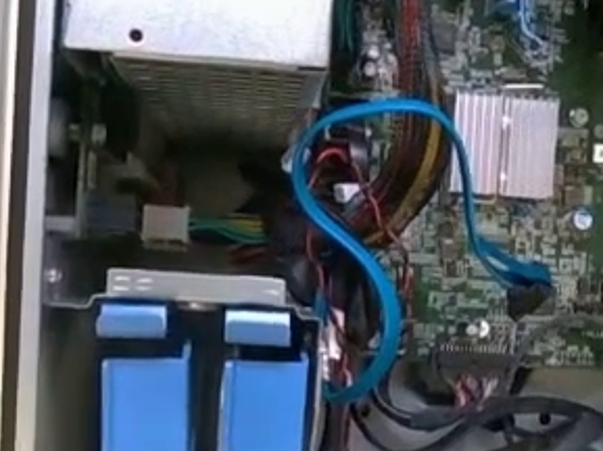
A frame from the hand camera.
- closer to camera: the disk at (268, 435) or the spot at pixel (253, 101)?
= disk at (268, 435)
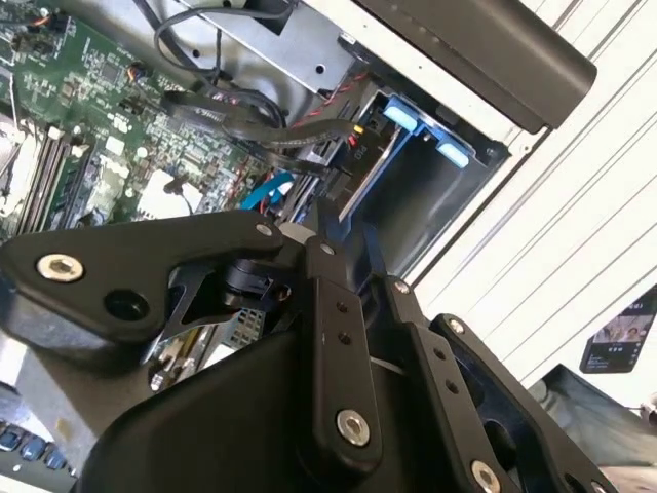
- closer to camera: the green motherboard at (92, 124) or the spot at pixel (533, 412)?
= spot at pixel (533, 412)
